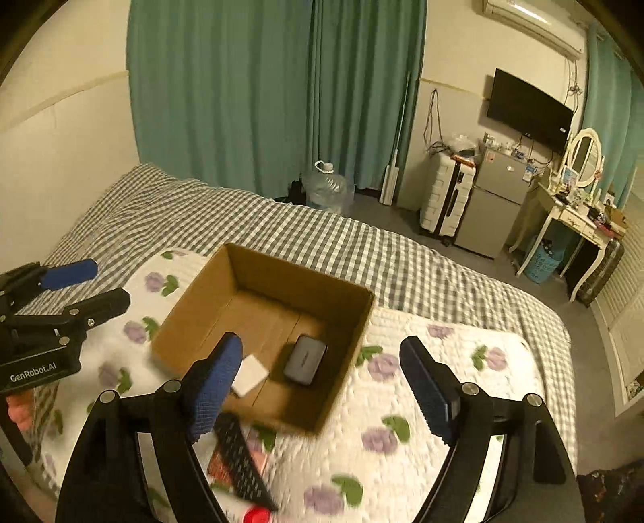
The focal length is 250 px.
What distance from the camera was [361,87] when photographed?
1.640 m

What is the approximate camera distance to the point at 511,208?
1342 millimetres

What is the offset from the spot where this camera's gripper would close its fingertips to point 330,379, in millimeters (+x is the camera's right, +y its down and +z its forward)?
(11, 116, 193)

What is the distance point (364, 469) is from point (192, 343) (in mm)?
286

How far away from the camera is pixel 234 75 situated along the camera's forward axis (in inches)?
39.76

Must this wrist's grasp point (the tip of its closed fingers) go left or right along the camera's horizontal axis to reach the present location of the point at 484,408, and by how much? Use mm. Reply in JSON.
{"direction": "right", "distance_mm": 53}

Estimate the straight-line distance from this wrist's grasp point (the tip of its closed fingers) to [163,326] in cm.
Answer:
22.5

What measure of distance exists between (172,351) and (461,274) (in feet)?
1.753

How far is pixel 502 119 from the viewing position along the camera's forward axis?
121.2 centimetres

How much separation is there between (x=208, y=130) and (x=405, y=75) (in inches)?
61.59

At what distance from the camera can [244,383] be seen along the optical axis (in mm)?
299

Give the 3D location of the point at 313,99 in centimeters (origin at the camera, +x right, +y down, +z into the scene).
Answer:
(-7.2, -147.5, 178.2)

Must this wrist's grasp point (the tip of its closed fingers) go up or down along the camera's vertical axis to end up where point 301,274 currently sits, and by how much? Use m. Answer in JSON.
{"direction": "up", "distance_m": 0.031}

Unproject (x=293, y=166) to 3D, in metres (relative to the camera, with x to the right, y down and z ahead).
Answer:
(-0.246, -0.913, 2.036)

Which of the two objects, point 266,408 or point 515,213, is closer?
point 266,408

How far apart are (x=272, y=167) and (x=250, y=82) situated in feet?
2.319

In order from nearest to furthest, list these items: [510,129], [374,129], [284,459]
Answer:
[284,459], [510,129], [374,129]

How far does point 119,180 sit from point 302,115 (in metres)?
1.673

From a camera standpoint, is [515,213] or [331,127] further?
[331,127]

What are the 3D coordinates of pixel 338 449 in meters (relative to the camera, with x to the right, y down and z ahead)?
(0.021, 0.224, 0.250)

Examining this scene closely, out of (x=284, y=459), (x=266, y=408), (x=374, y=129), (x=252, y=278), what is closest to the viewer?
(x=284, y=459)

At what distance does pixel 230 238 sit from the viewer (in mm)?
499

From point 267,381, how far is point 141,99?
114.9 centimetres

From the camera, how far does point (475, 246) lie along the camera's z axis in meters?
1.636

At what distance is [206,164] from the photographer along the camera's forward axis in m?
1.182

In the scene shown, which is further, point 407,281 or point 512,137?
point 512,137

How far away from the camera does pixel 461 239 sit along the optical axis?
164.9 cm
